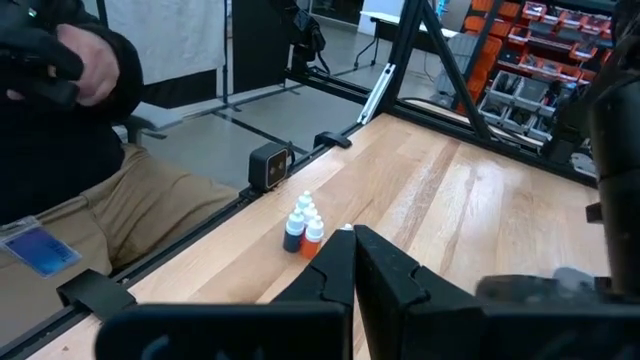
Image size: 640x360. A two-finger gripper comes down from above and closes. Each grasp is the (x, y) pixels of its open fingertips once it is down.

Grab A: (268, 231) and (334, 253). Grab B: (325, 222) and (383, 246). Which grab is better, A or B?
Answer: A

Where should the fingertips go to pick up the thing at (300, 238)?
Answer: [[276, 220], [340, 244]]

